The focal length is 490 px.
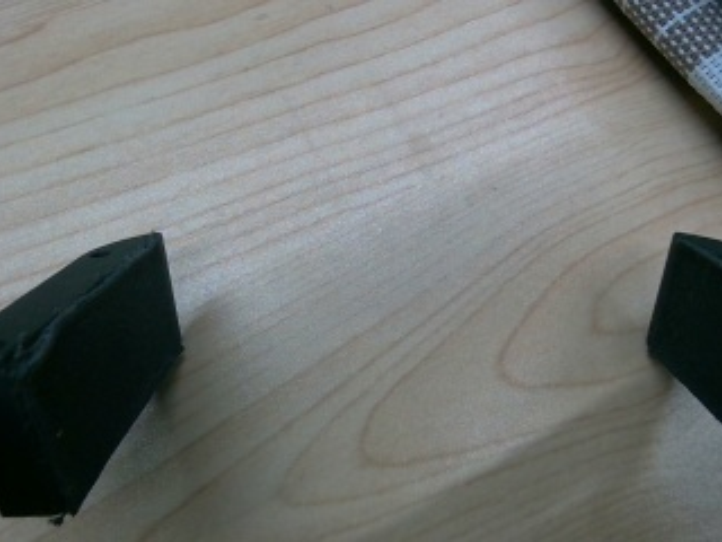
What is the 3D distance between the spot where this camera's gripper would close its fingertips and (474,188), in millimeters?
22

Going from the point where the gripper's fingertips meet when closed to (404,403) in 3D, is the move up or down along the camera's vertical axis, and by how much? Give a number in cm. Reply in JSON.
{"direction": "down", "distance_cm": 3.0}

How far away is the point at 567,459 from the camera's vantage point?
89 millimetres

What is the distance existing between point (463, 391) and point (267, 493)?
41 mm

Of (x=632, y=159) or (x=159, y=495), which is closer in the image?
(x=159, y=495)

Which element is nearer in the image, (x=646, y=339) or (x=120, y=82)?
(x=646, y=339)

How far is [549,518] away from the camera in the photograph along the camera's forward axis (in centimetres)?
8.6

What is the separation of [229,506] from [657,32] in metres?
0.142

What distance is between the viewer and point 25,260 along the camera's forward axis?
0.106 m

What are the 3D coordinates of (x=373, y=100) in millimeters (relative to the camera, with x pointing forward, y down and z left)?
(120, -42, -3)

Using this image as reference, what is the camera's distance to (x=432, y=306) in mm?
101

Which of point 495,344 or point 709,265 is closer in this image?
point 709,265

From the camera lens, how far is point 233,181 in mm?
112

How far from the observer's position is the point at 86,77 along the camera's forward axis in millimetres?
124

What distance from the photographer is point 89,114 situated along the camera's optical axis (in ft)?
0.393

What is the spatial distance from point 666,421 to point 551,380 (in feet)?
0.075

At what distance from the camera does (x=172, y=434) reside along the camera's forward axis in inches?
3.65

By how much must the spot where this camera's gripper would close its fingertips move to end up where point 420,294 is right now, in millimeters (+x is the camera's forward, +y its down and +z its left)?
(-6, 9, -3)

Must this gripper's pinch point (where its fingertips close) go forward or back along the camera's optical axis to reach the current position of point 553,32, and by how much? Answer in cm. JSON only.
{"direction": "forward", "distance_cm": 2.0}

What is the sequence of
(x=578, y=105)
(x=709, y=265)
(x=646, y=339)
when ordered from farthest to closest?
(x=578, y=105), (x=646, y=339), (x=709, y=265)

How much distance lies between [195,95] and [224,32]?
2.1 cm

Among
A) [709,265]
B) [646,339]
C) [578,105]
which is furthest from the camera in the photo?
[578,105]

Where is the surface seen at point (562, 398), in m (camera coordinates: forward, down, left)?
(0.093, 0.025, -0.039)

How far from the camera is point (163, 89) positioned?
12.2cm

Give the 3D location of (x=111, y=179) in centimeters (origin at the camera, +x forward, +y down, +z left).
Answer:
(11.3, -2.1, 5.6)

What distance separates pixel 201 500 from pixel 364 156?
78mm

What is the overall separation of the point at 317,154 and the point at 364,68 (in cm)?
2.8
